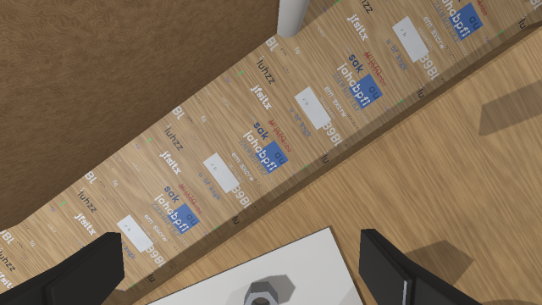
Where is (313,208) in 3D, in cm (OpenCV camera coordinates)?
(3.7, 4.8, 21.5)

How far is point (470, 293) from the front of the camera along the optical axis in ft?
0.746

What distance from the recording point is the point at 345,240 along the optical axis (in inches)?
8.64

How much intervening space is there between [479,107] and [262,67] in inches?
26.90

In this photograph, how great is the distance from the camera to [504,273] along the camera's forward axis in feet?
0.738

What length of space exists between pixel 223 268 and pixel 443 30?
0.967m

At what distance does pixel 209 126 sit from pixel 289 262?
0.682 meters

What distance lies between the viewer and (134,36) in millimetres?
360

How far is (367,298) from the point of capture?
227mm

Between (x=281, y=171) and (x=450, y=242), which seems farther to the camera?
(x=281, y=171)

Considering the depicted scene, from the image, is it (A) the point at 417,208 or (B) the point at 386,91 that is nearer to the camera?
(A) the point at 417,208

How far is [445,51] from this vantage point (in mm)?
812

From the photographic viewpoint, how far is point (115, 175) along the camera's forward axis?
857 millimetres

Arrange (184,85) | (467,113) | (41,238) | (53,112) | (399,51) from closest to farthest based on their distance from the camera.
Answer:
(467,113)
(53,112)
(184,85)
(399,51)
(41,238)

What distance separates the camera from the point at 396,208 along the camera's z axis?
216 millimetres

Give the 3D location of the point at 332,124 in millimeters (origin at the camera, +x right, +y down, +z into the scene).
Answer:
(206, -92, 841)

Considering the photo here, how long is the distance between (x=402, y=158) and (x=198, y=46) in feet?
1.525
